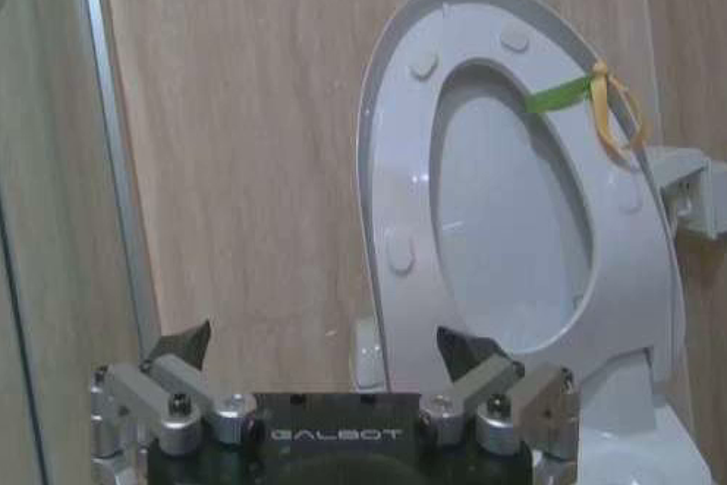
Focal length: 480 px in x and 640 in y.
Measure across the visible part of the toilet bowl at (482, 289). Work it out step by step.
Physical span ≈ 38.6 cm
Edges: (377, 320), (671, 235)
Apparent span = √((671 − 377)² + (320 − 235)²) = 306 px
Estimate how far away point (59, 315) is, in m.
0.719
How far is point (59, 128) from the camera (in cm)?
79.8
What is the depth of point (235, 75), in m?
0.968
